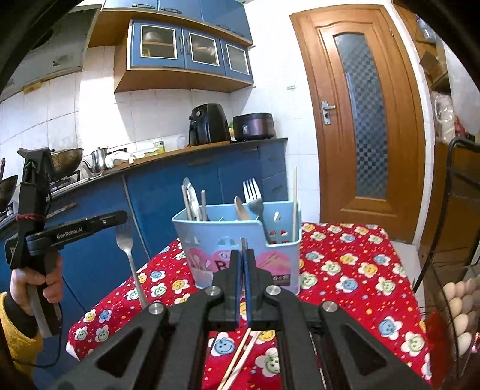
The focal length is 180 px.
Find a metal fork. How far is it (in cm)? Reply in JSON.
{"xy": [254, 199], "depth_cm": 28.3}
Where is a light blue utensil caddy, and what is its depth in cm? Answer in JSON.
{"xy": [207, 243], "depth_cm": 26.2}
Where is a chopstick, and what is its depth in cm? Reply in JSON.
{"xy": [234, 362], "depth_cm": 16.7}
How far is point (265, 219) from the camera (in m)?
0.290
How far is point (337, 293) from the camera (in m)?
0.245
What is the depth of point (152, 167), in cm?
65.3
